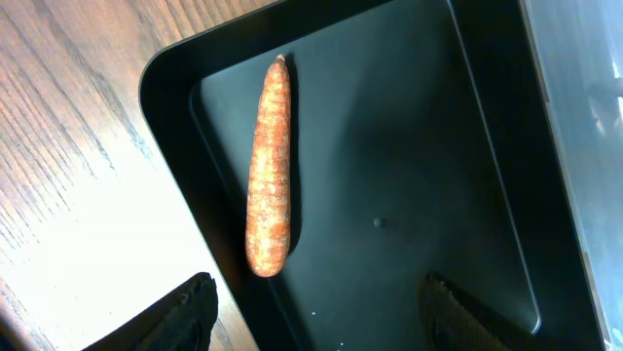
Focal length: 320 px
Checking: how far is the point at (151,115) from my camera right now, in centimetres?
I'd estimate 15.6 cm.
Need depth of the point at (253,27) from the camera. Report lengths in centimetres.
15.8 cm.
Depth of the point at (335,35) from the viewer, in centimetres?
Roughly 18.9 cm.
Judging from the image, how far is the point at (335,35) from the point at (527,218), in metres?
Somewhere around 0.168 m.
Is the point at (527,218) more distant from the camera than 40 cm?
nope
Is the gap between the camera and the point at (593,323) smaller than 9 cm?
nope
